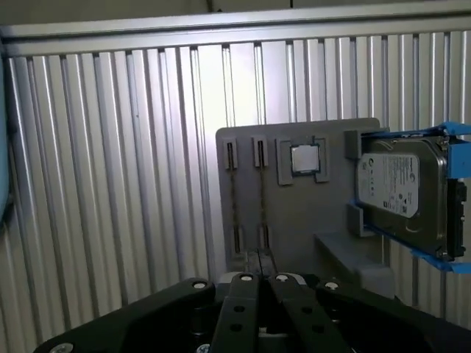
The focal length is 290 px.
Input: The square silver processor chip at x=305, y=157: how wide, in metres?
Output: roughly 0.033 metres
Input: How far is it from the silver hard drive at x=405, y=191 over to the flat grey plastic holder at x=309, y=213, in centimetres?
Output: roughly 12.6 centimetres
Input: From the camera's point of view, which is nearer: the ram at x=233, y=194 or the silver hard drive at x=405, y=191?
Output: the silver hard drive
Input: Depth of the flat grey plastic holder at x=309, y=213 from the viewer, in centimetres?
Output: roughly 37.0 centimetres
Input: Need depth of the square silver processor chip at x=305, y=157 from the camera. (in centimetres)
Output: roughly 35.1 centimetres
